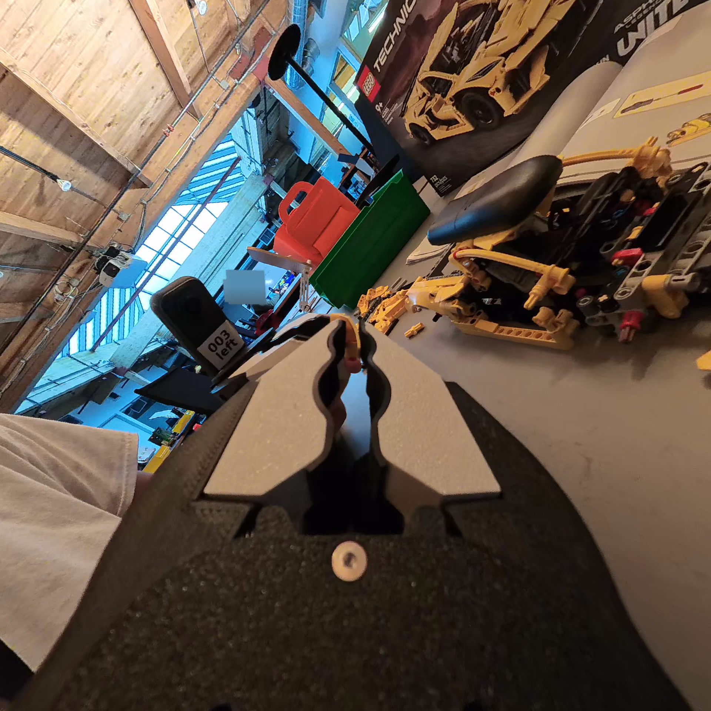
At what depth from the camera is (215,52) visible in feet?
13.192

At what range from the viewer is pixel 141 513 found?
60 mm

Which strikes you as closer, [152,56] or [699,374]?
[699,374]

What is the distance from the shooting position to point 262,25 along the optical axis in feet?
13.291

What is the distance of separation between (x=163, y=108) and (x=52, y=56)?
1.658 m

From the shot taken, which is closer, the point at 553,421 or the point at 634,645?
the point at 634,645

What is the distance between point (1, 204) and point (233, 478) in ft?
16.073

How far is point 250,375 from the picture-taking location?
190mm

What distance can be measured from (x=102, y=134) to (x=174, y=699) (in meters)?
5.240

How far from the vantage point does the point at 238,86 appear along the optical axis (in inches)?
171.81

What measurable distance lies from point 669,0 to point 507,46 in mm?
148

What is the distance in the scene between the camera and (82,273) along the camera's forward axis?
165.32 inches

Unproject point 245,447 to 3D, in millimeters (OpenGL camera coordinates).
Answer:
(-27, -23, -74)

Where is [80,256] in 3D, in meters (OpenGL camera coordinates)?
(-3.812, 1.378, -4.135)

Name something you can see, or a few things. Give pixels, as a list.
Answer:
- car (577, 269)

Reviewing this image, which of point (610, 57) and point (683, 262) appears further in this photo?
point (610, 57)

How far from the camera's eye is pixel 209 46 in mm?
3879

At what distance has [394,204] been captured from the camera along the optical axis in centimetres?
59.7
